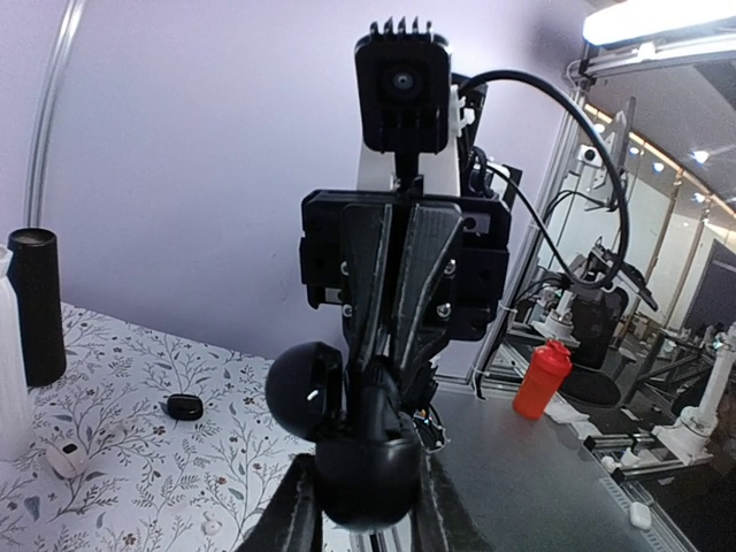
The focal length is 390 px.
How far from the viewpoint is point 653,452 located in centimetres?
70.4

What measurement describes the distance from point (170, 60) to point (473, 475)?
87.8cm

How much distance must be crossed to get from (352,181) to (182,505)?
572 millimetres

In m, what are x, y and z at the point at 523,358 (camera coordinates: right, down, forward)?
(0.485, 0.265, 1.108)

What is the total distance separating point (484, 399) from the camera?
803 millimetres

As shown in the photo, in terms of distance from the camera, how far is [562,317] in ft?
4.223

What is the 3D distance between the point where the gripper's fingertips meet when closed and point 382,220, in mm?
97

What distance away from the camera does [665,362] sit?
2744mm

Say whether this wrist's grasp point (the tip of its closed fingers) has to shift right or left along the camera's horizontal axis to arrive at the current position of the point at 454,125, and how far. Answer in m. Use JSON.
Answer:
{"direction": "right", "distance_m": 0.039}

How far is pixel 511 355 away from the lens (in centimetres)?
109.5

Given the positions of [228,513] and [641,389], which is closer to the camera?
[228,513]

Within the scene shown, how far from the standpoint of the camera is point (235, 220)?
2.246 feet

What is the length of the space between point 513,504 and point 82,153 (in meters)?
0.975

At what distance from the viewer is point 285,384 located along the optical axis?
0.083 metres

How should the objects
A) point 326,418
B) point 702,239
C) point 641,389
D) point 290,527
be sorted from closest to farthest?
point 290,527 < point 326,418 < point 641,389 < point 702,239

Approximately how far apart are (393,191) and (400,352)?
0.095m

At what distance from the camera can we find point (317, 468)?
0.075m

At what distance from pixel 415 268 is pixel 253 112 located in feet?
1.987

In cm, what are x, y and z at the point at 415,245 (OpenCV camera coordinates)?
(1.9, -1.0, 14.5)

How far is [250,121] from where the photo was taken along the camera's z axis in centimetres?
63.6

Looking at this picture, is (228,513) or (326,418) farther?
(228,513)

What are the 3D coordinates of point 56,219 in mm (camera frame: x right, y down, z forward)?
(-632, -107, 631)

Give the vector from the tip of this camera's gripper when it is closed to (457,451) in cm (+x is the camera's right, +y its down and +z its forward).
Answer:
(15.6, 25.2, 50.7)

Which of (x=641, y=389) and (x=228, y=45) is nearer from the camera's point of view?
(x=228, y=45)

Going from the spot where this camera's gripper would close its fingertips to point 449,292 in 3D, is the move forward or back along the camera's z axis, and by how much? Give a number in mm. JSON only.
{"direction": "forward", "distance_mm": 71}

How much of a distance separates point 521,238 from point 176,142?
2.294 feet

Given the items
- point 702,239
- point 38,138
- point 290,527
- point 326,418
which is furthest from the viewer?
point 702,239
